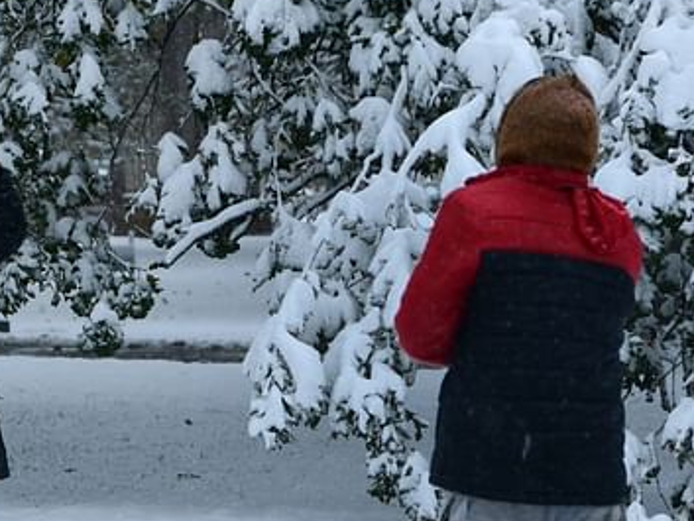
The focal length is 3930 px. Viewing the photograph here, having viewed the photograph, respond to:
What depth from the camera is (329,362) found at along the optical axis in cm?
1713

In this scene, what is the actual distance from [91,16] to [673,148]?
14.3 ft

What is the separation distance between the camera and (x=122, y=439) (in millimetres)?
26763

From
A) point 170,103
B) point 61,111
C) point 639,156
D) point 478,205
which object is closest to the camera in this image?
point 478,205

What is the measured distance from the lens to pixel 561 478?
7759 mm

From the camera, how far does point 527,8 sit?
16779 mm

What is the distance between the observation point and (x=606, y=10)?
17598mm

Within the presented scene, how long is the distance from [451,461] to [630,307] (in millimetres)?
532

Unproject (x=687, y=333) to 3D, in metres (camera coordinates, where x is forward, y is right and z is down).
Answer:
(17.62, 1.52, 0.32)

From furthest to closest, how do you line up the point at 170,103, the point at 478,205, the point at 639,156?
the point at 170,103 → the point at 639,156 → the point at 478,205

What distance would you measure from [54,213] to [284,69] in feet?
9.99

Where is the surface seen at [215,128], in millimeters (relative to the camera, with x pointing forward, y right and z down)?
(20154, -675, -675)

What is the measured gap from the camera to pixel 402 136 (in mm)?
17505

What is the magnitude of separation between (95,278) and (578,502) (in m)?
15.4

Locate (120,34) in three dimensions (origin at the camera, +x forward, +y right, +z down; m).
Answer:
(20.40, -1.17, -1.17)

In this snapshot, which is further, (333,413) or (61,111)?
(61,111)

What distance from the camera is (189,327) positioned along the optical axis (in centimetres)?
5322

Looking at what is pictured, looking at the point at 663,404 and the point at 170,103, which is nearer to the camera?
the point at 663,404

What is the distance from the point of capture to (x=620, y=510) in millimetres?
8000

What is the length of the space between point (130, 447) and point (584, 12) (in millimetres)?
8929

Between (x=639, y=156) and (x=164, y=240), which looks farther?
(x=164, y=240)

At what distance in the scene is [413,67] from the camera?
1735cm

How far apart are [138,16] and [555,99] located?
1282 cm
